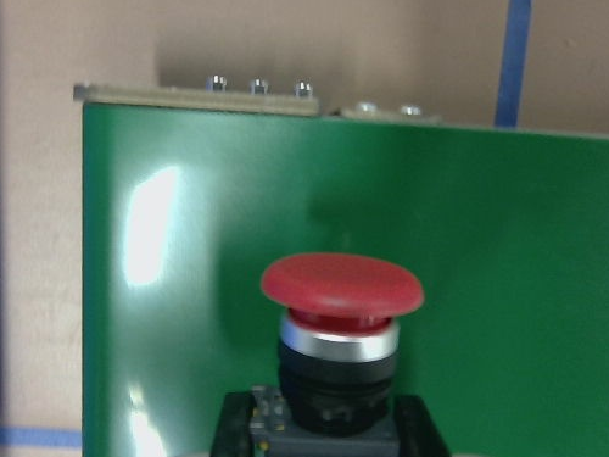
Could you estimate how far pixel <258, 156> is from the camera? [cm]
18.4 centimetres

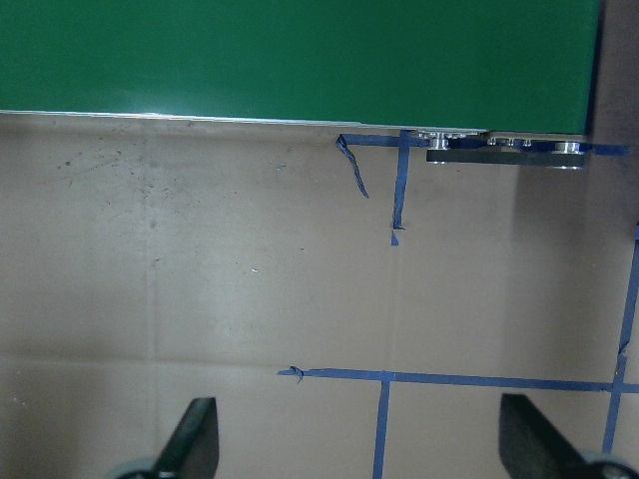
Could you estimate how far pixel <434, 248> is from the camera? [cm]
46.1 centimetres

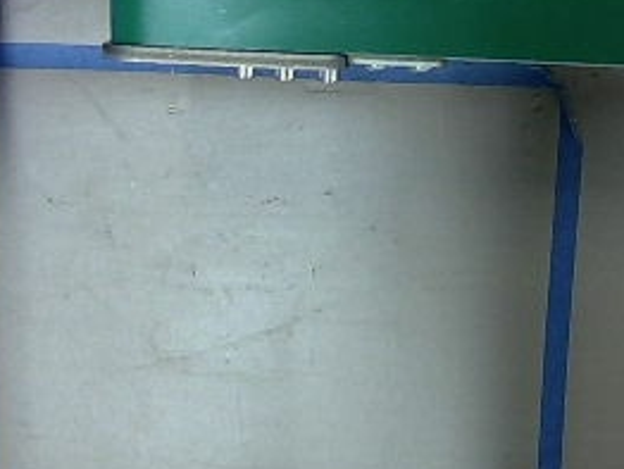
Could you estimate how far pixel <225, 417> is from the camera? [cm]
47.2 centimetres

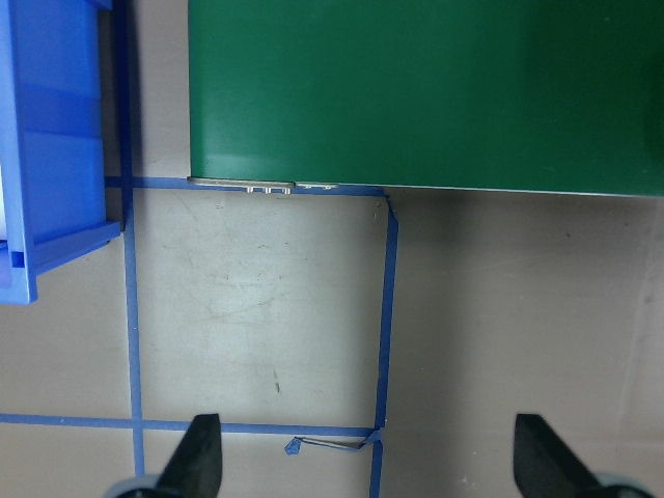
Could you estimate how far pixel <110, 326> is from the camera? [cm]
45.5 centimetres

